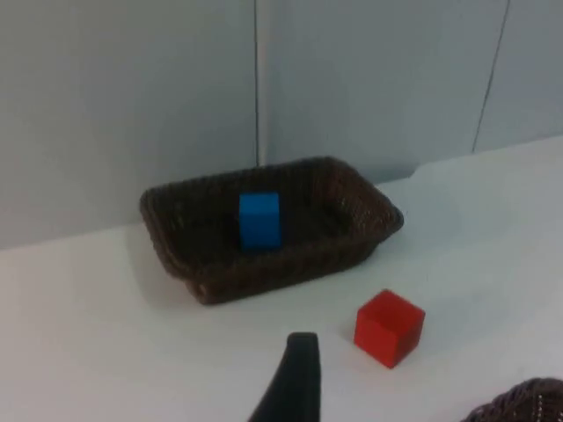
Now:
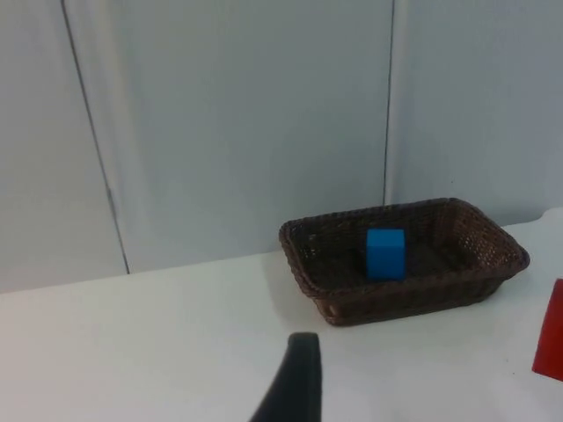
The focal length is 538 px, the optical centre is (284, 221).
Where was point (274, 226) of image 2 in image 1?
[137, 193]
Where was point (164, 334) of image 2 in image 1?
[2, 331]
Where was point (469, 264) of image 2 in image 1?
[345, 226]
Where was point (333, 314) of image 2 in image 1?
[204, 293]
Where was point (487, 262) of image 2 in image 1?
[363, 224]
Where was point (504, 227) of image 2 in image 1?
[379, 186]
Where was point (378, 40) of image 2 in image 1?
out of view
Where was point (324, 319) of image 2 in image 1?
[194, 298]
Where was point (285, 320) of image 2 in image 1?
[150, 302]
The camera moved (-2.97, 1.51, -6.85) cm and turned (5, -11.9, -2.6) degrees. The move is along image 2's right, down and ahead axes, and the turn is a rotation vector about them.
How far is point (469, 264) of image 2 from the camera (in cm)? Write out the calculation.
Match in image 1: (345, 226)
Lens distortion: small
Without the rotation = (345, 226) rotated by (-5, 11.9, 2.6) degrees = (462, 280)
Disparity in y = 280 − 264 = 16 px
Pixels from centre = 280 − 221 = 59 px
Depth = (focal length × move down − pixels from centre × move ahead) / disparity = (538 × 1.51 − 59 × (-6.85)) / 16 = (812.38 − (-404.15)) / 16 = 1216.53 / 16 = 76.0 cm
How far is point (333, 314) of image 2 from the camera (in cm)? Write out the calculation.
Match in image 1: (204, 293)
Lens distortion: small
Without the rotation = (204, 293) rotated by (-5, 11.9, 2.6) degrees = (312, 339)
Disparity in y = 339 − 314 = 25 px
Pixels from centre = 339 − 221 = 118 px
Depth = (focal length × move down − pixels from centre × move ahead) / disparity = (538 × 1.51 − 118 × (-6.85)) / 25 = (812.38 − (-808.3)) / 25 = 1620.68 / 25 = 64.8 cm
